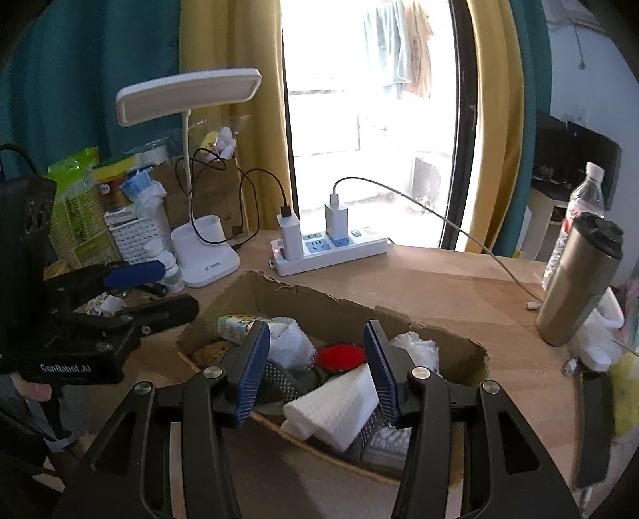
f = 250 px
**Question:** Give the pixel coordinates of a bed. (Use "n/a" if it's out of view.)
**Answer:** n/a

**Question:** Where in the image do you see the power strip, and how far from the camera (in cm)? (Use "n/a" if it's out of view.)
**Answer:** (332, 250), 38 cm

